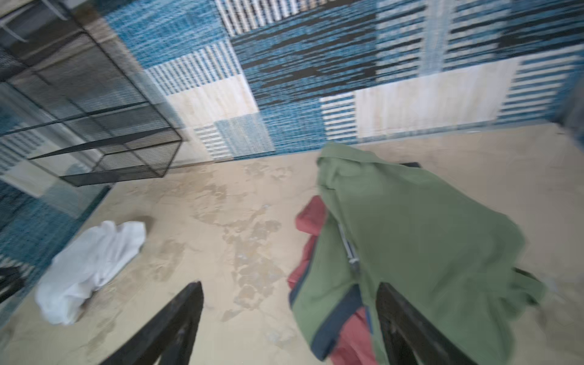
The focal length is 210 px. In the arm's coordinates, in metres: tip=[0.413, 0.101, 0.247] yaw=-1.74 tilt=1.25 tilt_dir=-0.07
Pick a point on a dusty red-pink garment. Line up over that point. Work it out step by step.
Dusty red-pink garment: at (308, 217)
Where the gripper would land: (338, 349)
Offset right in the image ~ -0.016 m
Offset up in the image ~ 0.148 m
Image right, in the arm's axes = (cos(yaw), sin(yaw)) = (cos(-1.74), sin(-1.74)) = (-0.168, -0.986)
Image up, in the arm's axes = (-sin(yaw), cos(yaw)) = (0.986, -0.168)
Move = offset right * image right + offset up * image up = -0.016 * (-0.168, -0.986) + 0.148 * (0.986, -0.168) = (0.149, -0.009) m
Target = tip + move = (0.413, 0.101) + (0.149, -0.009) = (0.562, 0.092) m
Distance to move = sqrt(0.149**2 + (-0.009)**2) = 0.149 m
Already lined up (within 0.02 m)? 0.149 >= 0.02, so no
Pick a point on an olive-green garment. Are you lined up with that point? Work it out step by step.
Olive-green garment: at (411, 236)
Where the gripper would land: (338, 349)
Offset right in the image ~ 0.094 m
Offset up in the image ~ 0.073 m
Image right, in the arm's axes = (cos(yaw), sin(yaw)) = (cos(-1.74), sin(-1.74)) = (-0.168, -0.986)
Image up, in the arm's axes = (-sin(yaw), cos(yaw)) = (0.986, -0.168)
Move = offset right * image right + offset up * image up = 0.094 * (-0.168, -0.986) + 0.073 * (0.986, -0.168) = (0.056, -0.105) m
Target = tip + move = (0.413, 0.101) + (0.056, -0.105) = (0.469, -0.004) m
Distance to move = sqrt(0.056**2 + (-0.105)**2) = 0.119 m
Lined up (within 0.02 m)? 0.119 >= 0.02, so no
